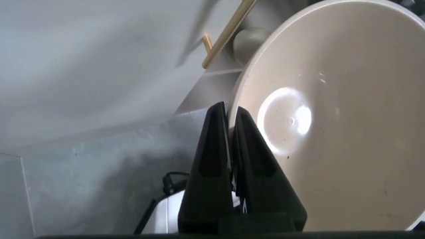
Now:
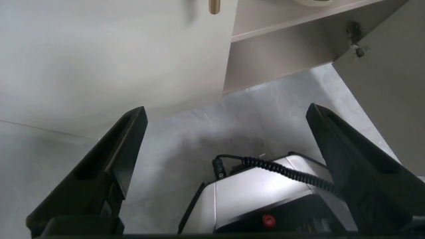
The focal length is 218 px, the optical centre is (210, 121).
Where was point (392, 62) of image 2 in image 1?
hidden
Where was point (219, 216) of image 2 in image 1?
[170, 229]
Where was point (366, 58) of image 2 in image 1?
hidden
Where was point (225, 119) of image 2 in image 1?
[167, 139]
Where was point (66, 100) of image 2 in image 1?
[27, 117]
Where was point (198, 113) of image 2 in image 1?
[142, 132]
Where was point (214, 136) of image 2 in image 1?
[156, 154]
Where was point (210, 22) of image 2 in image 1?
[192, 68]
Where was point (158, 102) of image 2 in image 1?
[114, 122]
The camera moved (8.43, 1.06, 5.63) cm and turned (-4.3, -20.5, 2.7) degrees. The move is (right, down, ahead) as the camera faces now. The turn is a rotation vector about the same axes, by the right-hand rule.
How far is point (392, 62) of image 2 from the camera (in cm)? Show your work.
In image 1: hidden, so can't triangulate
Depth ≈ 51.2 cm
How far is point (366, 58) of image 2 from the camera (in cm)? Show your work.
In image 1: hidden, so can't triangulate
Depth ≈ 56.8 cm
